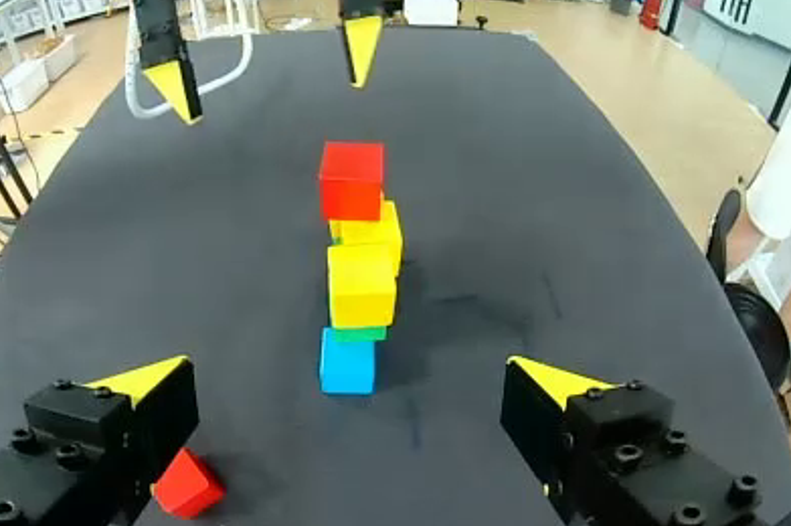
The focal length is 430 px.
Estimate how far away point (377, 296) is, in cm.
19.3
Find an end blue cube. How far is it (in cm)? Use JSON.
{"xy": [344, 361], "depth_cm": 22.9}
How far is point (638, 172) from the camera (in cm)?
40.0
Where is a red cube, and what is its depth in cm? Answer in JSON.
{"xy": [348, 166], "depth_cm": 20.9}
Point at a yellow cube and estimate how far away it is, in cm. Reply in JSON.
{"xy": [363, 284], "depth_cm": 19.4}
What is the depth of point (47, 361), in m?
0.24
